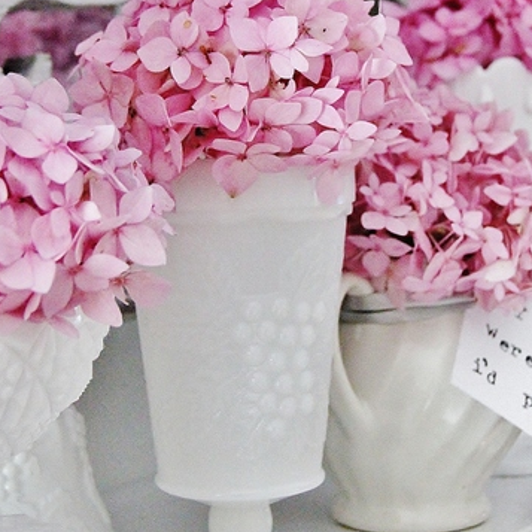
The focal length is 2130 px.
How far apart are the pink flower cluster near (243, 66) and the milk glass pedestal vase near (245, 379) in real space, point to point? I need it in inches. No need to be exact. 4 in
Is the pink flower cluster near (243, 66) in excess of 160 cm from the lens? No
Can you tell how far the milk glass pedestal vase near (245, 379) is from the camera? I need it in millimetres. 721 mm
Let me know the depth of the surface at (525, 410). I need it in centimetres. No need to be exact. 79 cm
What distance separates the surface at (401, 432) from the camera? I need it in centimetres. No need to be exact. 79 cm
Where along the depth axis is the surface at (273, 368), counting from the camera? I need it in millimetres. 723 mm
